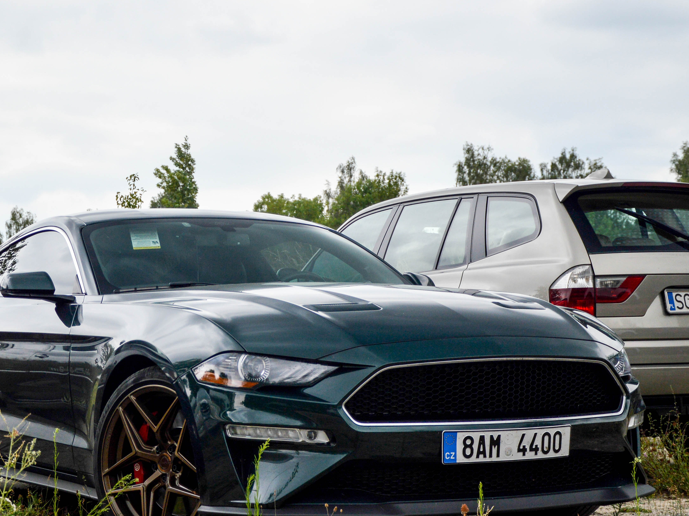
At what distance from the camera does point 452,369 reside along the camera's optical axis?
4.44 m

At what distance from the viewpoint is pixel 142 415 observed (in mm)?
4726

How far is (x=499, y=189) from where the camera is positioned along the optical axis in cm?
760

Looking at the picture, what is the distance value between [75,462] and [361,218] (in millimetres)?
4421

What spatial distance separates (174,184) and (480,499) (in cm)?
2494

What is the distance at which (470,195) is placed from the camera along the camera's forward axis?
794cm

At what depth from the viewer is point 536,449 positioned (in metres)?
4.53

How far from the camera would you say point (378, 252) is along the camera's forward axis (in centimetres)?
863

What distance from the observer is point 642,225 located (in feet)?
23.0

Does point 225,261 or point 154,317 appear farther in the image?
point 225,261

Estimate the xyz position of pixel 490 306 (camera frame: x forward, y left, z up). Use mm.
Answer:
(4967, -612, -207)

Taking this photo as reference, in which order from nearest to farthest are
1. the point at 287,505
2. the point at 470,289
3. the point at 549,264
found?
1. the point at 287,505
2. the point at 470,289
3. the point at 549,264

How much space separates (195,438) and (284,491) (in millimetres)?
425

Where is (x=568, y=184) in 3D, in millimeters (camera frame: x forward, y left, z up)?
(7139, -1340, 443)

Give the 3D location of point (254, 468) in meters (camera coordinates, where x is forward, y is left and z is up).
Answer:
(4.30, 0.33, -0.78)

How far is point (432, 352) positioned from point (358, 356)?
11.3 inches

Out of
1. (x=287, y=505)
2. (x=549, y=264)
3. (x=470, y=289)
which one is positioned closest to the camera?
(x=287, y=505)

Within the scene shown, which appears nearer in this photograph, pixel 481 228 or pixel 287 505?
pixel 287 505

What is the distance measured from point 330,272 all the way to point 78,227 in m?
1.33

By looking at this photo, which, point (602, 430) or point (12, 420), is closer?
point (602, 430)

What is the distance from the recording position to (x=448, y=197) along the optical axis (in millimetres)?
8089

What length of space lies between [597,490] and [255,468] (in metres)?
1.43

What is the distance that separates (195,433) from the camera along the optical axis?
440cm
